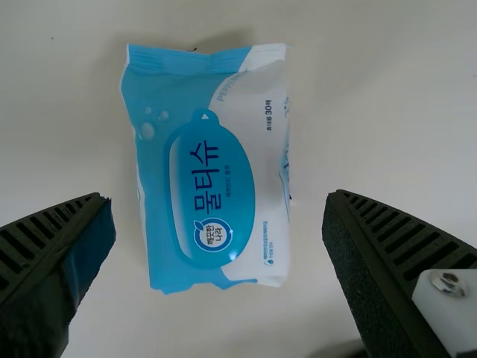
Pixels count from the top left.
Q1. How far is the wet wipes pack seen at (209, 113) from me, looking through this camera? Reply in plain English.
A1. Approximately 0.127 m.

Q2. Please work out how wide the wet wipes pack seen at (209, 113) is. Reply in plain English.
A2. 0.071 m

Q3. Work out how long the wet wipes pack seen at (209, 113) is. Reply in plain English.
A3. It's about 0.118 m long.

